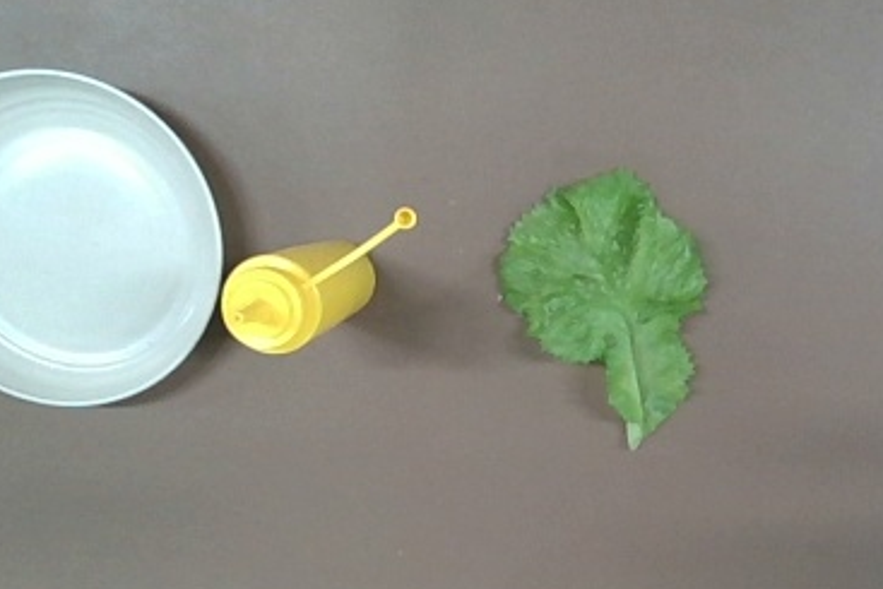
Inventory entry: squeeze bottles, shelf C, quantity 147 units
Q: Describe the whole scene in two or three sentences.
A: A plain brownish-grey surface is seen from above with a few items on it. A pale, empty plate is cut off by the left edge, with a yellow squeeze bottle just beside it. A ruffled green leaf sits by itself on the right.
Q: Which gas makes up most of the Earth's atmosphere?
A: Nitrogen makes up most of the Earth's atmosphere.
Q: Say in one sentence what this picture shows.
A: A pale plate, a yellow squeeze bottle and a green leaf are laid out on a brownish-grey surface.
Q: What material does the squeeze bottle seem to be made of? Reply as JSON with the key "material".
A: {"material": "plastic"}
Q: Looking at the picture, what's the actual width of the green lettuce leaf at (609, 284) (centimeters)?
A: about 14 centimetres
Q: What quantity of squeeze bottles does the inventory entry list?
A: 147 units
